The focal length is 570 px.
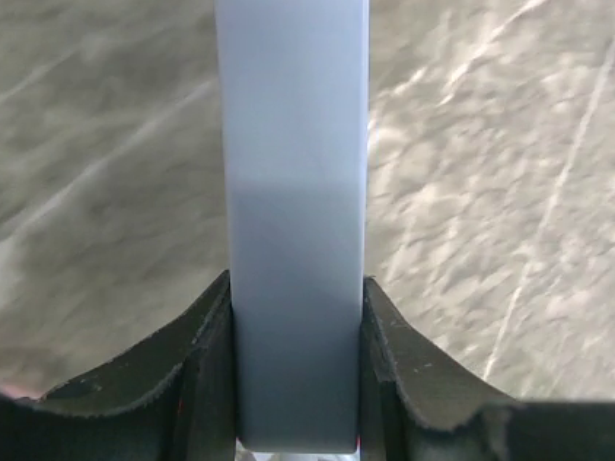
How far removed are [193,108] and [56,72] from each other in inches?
1.56

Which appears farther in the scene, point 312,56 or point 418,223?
point 418,223

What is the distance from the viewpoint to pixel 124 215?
172 millimetres

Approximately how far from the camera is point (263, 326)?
0.347 feet

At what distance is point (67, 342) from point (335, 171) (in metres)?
0.11

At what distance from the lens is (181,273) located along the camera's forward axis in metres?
0.19

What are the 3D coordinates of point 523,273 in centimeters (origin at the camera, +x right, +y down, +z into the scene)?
(12.0, 2.4, 31.1)

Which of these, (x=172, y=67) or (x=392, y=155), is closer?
(x=172, y=67)

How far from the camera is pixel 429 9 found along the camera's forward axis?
0.22m

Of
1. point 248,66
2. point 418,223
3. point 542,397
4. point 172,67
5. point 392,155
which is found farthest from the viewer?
point 542,397

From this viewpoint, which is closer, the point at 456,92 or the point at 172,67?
the point at 172,67

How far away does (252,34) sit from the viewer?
0.10m

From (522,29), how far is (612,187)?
0.14 m

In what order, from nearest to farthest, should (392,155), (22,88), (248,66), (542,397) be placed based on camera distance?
(248,66), (22,88), (392,155), (542,397)

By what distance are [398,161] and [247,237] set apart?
0.14m

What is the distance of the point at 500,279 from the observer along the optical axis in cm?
30.0

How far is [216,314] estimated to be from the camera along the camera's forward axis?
10.9 centimetres

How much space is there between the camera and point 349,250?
0.357ft

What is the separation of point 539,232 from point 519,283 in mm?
30

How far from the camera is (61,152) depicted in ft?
0.51

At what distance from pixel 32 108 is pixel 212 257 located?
72mm

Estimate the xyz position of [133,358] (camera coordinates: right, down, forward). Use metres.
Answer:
(-0.027, 0.019, 0.088)

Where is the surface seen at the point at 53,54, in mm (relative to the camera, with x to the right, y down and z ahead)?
(-66, -45, 148)
